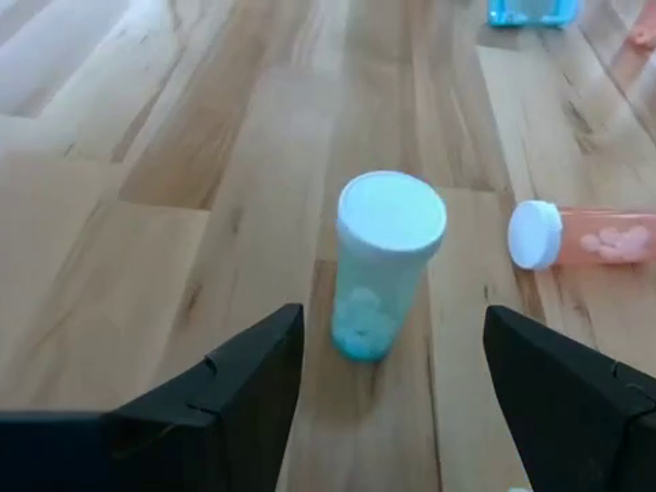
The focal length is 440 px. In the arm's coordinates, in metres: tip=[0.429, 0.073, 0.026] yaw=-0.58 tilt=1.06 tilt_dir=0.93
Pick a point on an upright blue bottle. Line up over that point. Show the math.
Upright blue bottle: pixel (380, 267)
Where the gripper would land: (381, 393)
Offset right in the picture ~ -0.007 m
Offset up in the picture ~ 0.007 m
Picture right, in the arm's axes = (cos(yaw), sin(yaw)) = (cos(-0.58), sin(-0.58)) = (0.836, -0.548)
Picture up, in the arm's axes = (-sin(yaw), cos(yaw)) = (0.548, 0.836)
Move = offset right * picture right + offset up * picture up = -0.007 * (0.836, -0.548) + 0.007 * (0.548, 0.836) = (-0.002, 0.010) m
Goal = tip + move = (0.429, 0.073) + (-0.002, 0.010) = (0.427, 0.083) m
Length of the move = sqrt((-0.002)**2 + 0.010**2) = 0.010 m
Lined up before moving (within 0.02 m)? 0.010 < 0.02, so yes
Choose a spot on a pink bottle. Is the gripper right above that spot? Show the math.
Pink bottle: pixel (593, 235)
Where the gripper would land: (381, 393)
Offset right in the picture ~ 0.085 m
Offset up in the picture ~ 0.060 m
Picture right, in the arm's axes = (cos(yaw), sin(yaw)) = (cos(-0.58), sin(-0.58)) = (0.836, -0.548)
Picture up, in the arm's axes = (-sin(yaw), cos(yaw)) = (0.548, 0.836)
Move = offset right * picture right + offset up * picture up = 0.085 * (0.836, -0.548) + 0.060 * (0.548, 0.836) = (0.104, 0.004) m
Goal = tip + move = (0.429, 0.073) + (0.104, 0.004) = (0.533, 0.077) m
Length of the move = sqrt(0.104**2 + 0.004**2) = 0.104 m
Lined up (within 0.02 m)? 0.104 >= 0.02, so no
